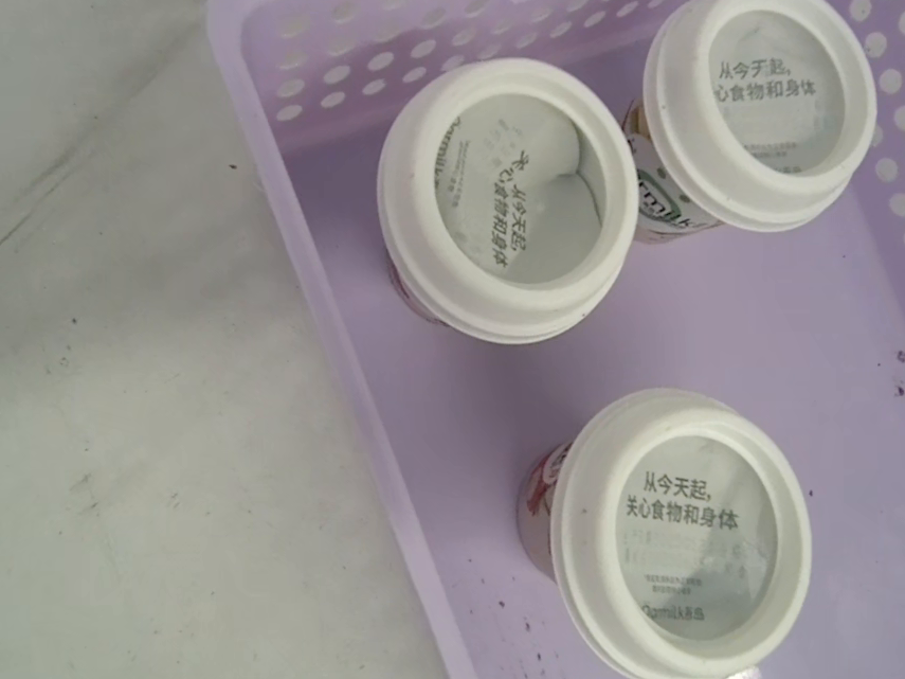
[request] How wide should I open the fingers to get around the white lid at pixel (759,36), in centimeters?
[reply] Something like 7 cm.
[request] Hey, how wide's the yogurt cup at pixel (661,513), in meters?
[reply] About 0.07 m.
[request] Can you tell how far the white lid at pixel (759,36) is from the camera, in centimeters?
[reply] Around 21 cm.
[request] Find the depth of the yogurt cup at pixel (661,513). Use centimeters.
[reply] Close to 19 cm.
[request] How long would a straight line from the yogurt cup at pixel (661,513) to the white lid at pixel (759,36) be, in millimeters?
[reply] Just about 131 mm.
